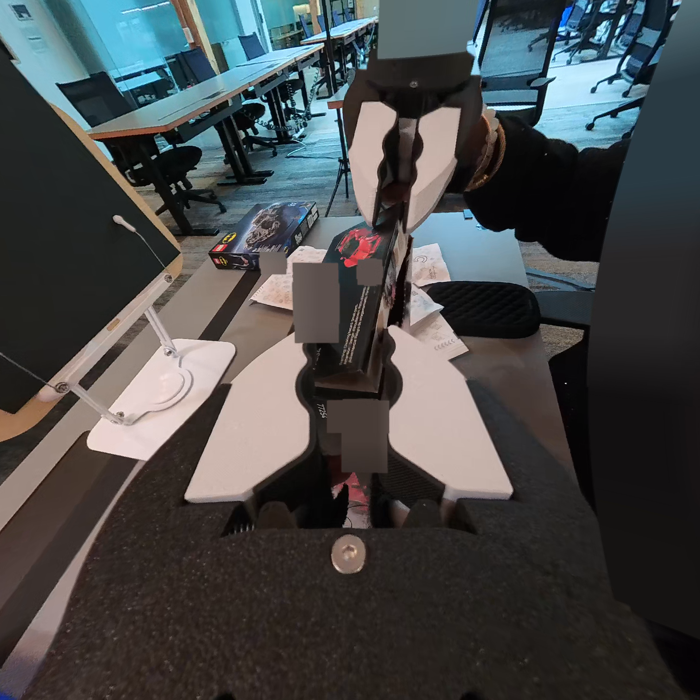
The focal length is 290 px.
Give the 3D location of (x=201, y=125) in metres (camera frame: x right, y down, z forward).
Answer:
(-1.071, -1.615, 2.117)

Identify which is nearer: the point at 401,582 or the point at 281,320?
the point at 401,582

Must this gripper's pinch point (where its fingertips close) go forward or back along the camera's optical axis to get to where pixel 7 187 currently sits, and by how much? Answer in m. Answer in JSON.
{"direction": "forward", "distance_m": 0.153}

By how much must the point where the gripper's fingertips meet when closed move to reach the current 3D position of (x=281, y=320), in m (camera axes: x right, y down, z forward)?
(-0.134, -0.050, 0.430)

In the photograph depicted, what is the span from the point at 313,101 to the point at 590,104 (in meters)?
3.92

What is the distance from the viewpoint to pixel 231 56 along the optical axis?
4941 millimetres

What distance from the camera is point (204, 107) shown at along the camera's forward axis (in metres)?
2.06

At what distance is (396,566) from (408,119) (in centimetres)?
27.3

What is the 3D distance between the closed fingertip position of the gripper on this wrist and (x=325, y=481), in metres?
0.17

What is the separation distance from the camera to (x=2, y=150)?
0.976ft

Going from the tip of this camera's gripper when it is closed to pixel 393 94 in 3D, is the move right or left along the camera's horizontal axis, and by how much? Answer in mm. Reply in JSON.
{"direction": "right", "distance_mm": 30}

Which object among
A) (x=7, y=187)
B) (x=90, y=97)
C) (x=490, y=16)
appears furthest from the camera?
(x=90, y=97)

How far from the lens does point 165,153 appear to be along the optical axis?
2.46 metres

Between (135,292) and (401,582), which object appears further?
(135,292)

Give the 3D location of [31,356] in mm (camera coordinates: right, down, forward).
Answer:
(-325, 7, 300)

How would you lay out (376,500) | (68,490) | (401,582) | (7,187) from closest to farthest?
(401,582) < (376,500) < (7,187) < (68,490)

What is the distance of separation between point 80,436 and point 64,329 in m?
0.24

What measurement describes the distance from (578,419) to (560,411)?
22 mm

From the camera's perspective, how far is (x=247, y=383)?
94 millimetres

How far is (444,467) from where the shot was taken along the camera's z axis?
0.223 feet

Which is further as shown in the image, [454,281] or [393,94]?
[454,281]

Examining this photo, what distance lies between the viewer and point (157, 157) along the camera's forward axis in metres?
2.43

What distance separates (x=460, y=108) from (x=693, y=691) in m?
0.50

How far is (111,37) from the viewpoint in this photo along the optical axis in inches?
146.46

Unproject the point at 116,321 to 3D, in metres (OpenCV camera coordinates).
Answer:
(-0.294, -0.036, 0.369)

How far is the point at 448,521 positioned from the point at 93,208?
49.9 centimetres

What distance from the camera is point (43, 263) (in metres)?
0.32
